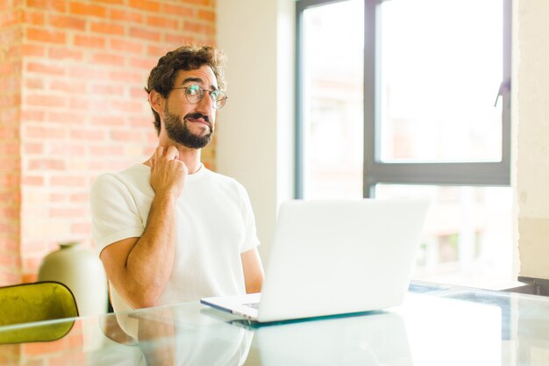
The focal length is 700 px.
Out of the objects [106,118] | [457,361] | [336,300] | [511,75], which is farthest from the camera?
[106,118]

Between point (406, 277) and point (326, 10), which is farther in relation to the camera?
point (326, 10)

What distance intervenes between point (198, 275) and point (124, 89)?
5.95ft

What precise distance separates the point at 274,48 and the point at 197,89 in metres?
1.52

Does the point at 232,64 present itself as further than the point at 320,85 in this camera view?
No

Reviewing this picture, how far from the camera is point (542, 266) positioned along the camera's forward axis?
2314 millimetres

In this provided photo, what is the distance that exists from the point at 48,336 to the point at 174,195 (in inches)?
35.2

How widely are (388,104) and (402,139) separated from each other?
7.94ft

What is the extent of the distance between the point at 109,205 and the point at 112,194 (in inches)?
1.5

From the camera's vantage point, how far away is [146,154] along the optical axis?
148 inches

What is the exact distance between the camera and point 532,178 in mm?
2354

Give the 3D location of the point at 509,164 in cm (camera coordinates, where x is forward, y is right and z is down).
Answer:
(289, 97, -8)

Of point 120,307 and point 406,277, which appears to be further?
point 120,307

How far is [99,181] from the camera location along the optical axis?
2086mm

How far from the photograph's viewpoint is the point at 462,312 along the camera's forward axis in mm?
1538

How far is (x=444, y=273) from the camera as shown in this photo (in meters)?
9.56

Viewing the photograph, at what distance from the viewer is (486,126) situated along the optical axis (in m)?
3.32

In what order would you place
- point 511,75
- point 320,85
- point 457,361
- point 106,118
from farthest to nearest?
point 320,85 → point 106,118 → point 511,75 → point 457,361

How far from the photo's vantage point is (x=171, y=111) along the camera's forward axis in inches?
90.4

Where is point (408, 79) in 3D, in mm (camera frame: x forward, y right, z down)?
(3717, 706, -546)

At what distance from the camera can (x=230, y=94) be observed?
398 centimetres

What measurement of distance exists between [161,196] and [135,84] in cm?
178

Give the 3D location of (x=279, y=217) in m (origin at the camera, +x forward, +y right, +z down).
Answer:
(1.33, 0.01, 0.06)
